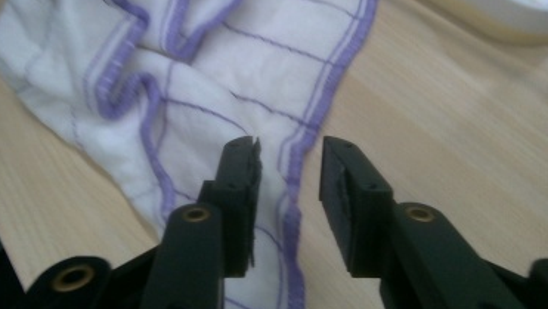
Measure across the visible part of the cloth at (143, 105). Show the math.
Actual span ≈ 18.1 cm
Opposite edges: (2, 71), (310, 145)
Span in the image = √((310 - 2)² + (145 - 71)²) = 317 px
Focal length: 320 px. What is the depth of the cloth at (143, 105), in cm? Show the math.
Depth = focal length · actual span / span in the image = 320 · 18.1 / 317 = 18.3 cm
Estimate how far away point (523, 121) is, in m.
0.168
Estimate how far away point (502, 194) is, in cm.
15.2
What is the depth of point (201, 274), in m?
0.053
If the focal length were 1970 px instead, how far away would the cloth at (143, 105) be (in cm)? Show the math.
Depth = focal length · actual span / span in the image = 1970 · 18.1 / 317 = 112.5 cm
